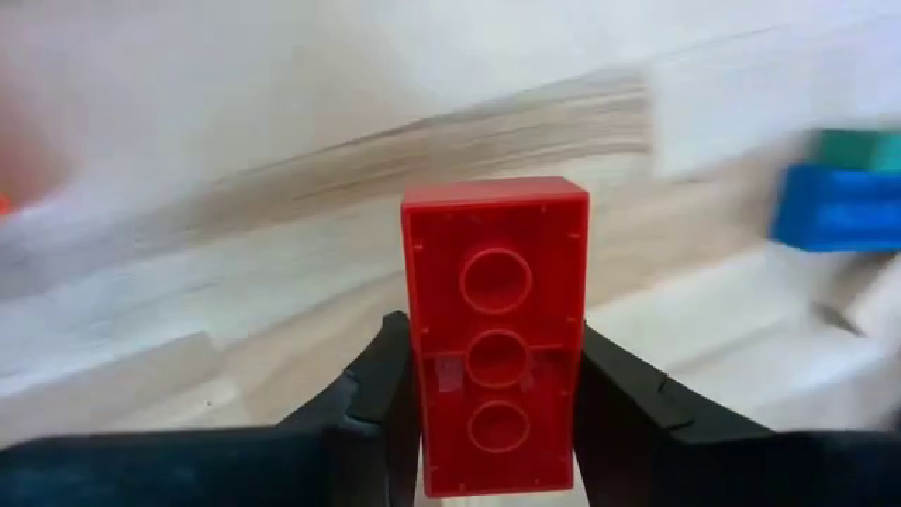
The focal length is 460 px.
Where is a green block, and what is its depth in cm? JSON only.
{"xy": [865, 149], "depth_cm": 16.7}
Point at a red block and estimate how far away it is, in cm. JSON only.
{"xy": [496, 233], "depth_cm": 7.9}
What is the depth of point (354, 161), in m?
0.14
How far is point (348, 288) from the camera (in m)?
0.16
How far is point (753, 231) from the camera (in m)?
0.19
